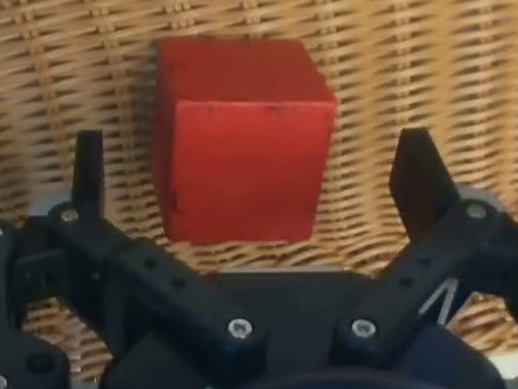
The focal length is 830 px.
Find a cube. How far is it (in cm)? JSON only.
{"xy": [240, 136], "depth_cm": 25.1}
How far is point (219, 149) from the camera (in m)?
0.253
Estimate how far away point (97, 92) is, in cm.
29.6
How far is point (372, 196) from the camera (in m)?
0.335
